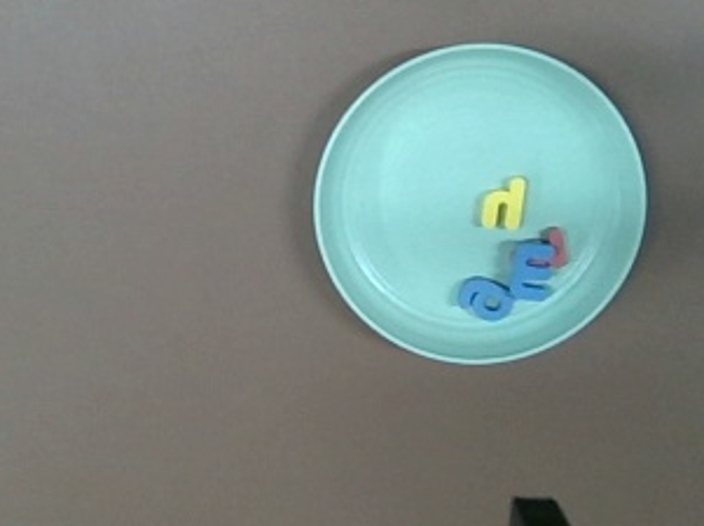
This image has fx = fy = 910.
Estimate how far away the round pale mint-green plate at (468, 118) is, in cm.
54.9
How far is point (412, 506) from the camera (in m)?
0.624
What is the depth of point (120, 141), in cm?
58.1
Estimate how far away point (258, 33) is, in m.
0.563
